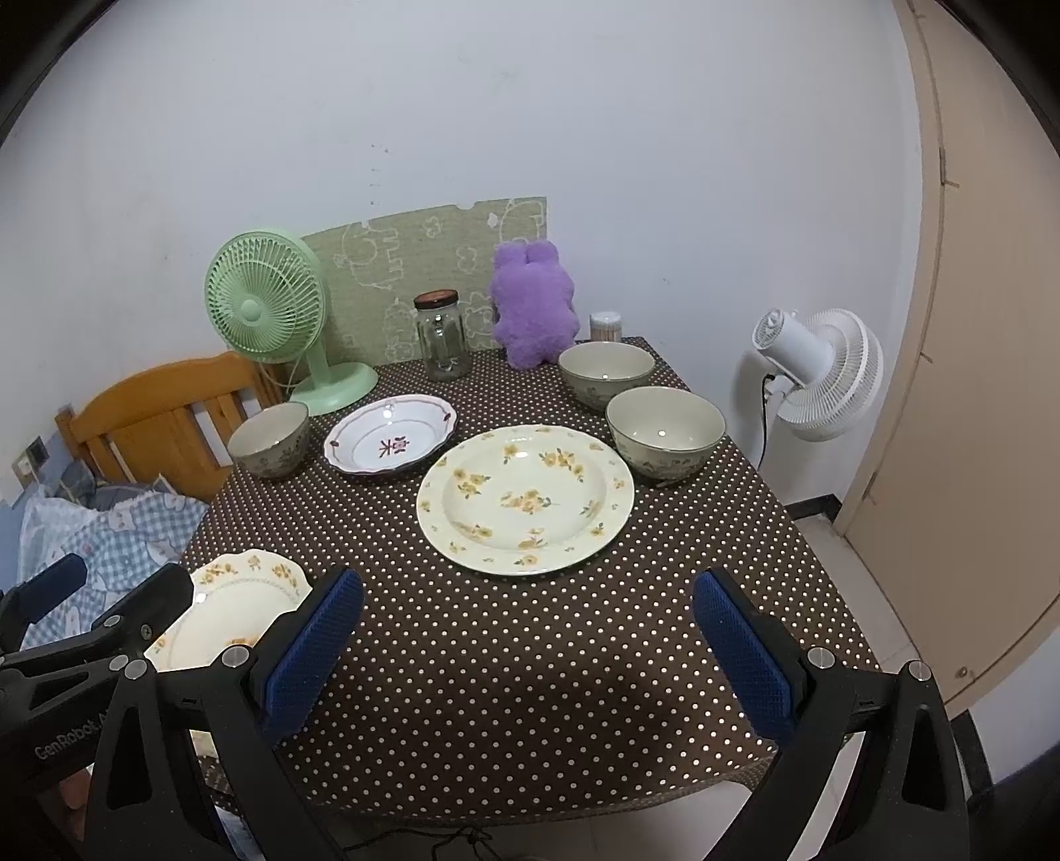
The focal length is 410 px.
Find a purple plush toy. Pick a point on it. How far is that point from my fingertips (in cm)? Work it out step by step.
Where the fingertips would meet: pixel (529, 562), depth ~ 12.9 cm
Purple plush toy: pixel (534, 312), depth ~ 60.2 cm
Forward = object depth - fingertip depth = 60.2 - 12.9 = 47.3 cm
Right of the fingertips ~ 1.2 cm
Down from the fingertips ~ -24.7 cm
Total distance = sqrt(forward**2 + right**2 + down**2) = sqrt(47.3**2 + 1.2**2 + (-24.7)**2) = 53.4 cm
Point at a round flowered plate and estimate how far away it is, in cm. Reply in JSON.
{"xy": [525, 497], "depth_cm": 38.8}
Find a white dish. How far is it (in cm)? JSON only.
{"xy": [391, 434], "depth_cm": 50.5}
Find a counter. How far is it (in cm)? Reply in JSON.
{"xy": [530, 630], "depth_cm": 28.7}
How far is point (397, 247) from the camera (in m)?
0.606
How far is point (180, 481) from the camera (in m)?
0.778
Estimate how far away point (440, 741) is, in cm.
21.4
